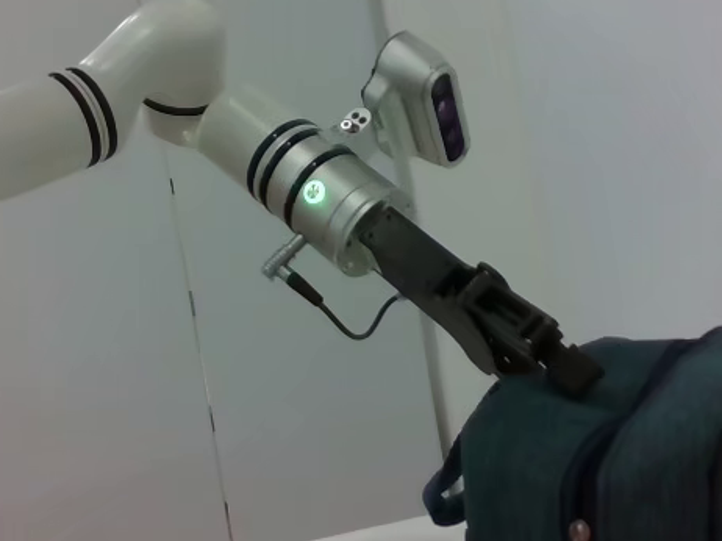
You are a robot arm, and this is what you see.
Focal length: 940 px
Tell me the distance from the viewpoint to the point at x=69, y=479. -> 1.44 m
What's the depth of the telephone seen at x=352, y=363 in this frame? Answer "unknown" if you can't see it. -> unknown
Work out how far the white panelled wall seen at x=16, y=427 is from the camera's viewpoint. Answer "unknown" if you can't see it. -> 1.42 m
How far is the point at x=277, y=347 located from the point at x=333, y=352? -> 0.09 m
